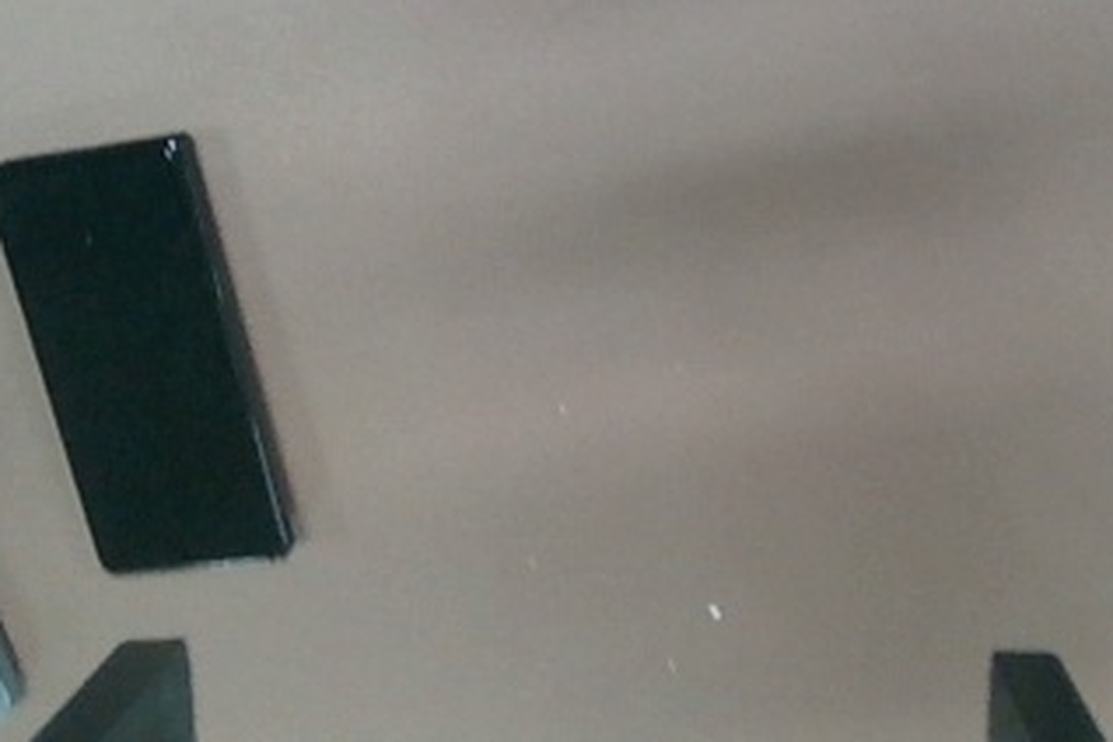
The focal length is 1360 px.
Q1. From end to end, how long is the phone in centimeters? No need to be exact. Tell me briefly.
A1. close to 16 centimetres

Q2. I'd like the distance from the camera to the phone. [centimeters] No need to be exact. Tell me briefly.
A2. Approximately 47 centimetres.

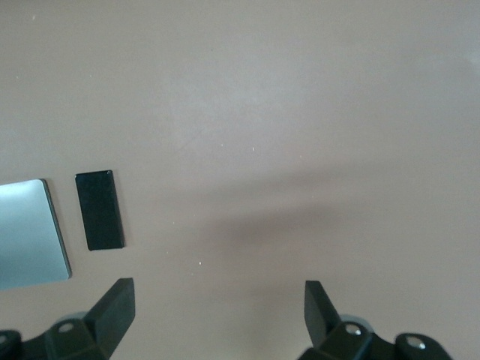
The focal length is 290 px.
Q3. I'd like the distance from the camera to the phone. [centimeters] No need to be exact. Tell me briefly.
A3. Approximately 57 centimetres.

